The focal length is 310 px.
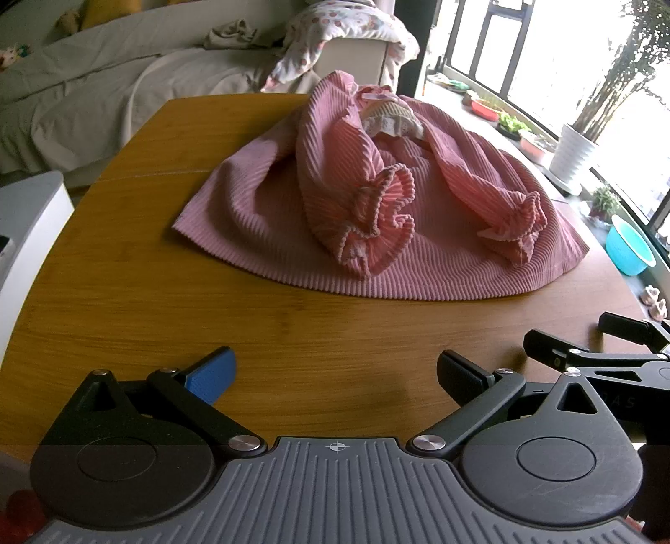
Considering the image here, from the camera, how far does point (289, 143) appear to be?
271 mm

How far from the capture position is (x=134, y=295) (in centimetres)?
17.3

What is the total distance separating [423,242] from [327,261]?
0.077 meters

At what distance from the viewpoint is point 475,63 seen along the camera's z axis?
271.2 centimetres

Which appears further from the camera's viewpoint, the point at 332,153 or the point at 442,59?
the point at 442,59

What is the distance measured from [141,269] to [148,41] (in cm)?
164.7

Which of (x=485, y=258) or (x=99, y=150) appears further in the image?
(x=99, y=150)

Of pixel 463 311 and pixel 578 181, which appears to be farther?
pixel 578 181

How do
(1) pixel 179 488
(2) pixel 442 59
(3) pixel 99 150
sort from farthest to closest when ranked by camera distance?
(2) pixel 442 59 → (3) pixel 99 150 → (1) pixel 179 488

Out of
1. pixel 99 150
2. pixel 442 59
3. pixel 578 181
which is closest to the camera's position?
pixel 99 150

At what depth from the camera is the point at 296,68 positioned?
0.800 meters

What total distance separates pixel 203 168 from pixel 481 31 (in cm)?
385.5

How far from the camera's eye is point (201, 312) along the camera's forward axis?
0.570 ft

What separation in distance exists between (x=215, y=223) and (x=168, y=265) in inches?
1.81

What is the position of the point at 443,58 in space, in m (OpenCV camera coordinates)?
(1.398, -2.856, 3.171)

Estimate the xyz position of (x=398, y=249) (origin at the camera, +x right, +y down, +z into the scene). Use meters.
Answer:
(0.039, -0.018, 0.192)

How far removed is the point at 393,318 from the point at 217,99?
1.440ft

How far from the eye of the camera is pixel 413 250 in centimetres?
22.4

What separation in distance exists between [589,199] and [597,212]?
144 mm

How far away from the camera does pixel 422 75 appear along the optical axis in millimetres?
1566

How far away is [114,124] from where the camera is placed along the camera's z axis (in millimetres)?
788

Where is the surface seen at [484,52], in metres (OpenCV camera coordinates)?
(1.652, -2.506, 2.512)

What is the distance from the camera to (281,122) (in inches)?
12.16
